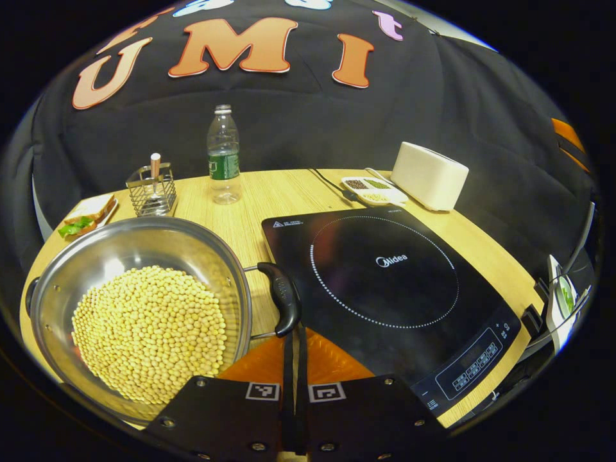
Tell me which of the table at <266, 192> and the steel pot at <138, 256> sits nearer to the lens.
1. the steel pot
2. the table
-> 1. the steel pot
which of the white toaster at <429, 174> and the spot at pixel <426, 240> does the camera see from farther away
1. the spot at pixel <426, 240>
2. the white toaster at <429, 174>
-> 2. the white toaster at <429, 174>
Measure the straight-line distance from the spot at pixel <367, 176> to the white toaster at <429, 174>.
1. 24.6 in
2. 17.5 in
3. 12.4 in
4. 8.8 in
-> 4. 8.8 in
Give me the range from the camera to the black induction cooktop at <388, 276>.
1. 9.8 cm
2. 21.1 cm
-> 2. 21.1 cm
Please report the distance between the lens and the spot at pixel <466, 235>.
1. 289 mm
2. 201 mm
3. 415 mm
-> 3. 415 mm
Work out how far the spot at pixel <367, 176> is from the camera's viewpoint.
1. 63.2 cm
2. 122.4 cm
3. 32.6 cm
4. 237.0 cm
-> 1. 63.2 cm
